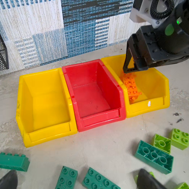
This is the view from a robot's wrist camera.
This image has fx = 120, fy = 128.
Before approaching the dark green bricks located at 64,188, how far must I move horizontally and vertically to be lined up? 2.2 cm left, 13.9 cm down.
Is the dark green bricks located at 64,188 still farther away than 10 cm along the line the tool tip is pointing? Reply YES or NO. NO.
